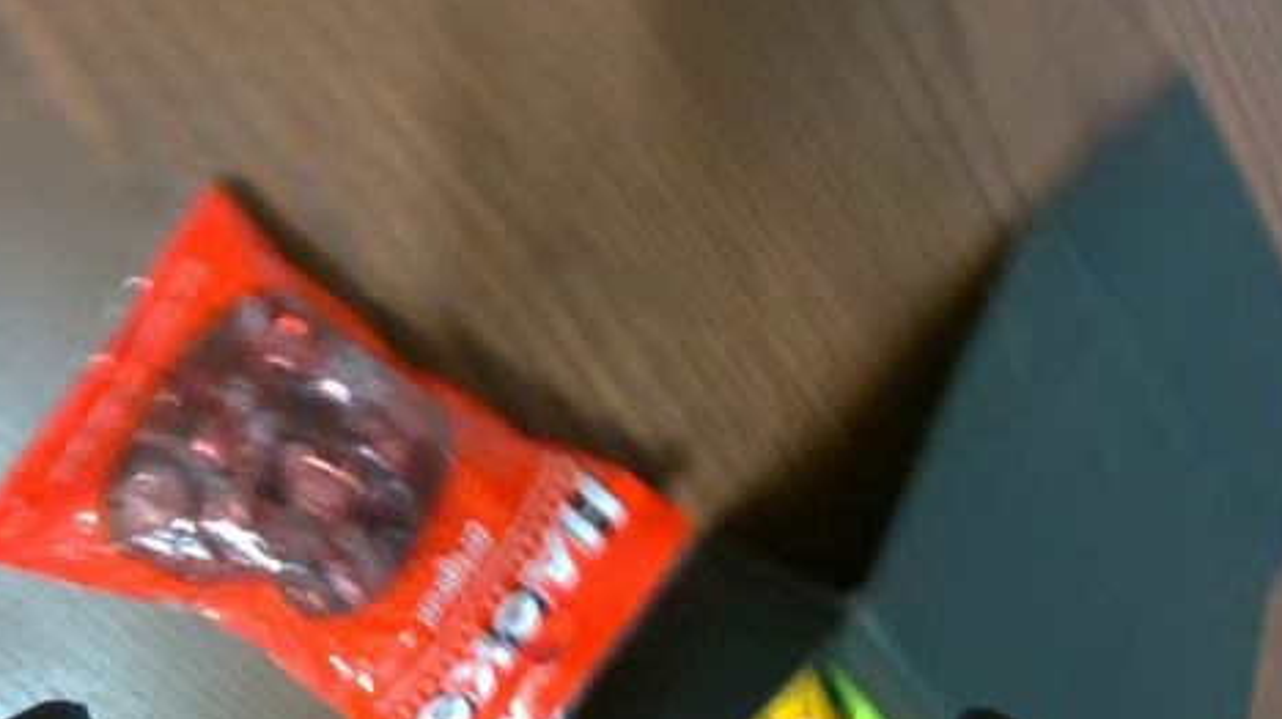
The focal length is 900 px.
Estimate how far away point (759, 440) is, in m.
0.296
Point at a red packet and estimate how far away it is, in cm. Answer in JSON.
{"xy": [264, 481], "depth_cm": 22.8}
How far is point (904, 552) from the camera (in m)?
0.232
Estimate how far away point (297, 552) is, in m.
0.229
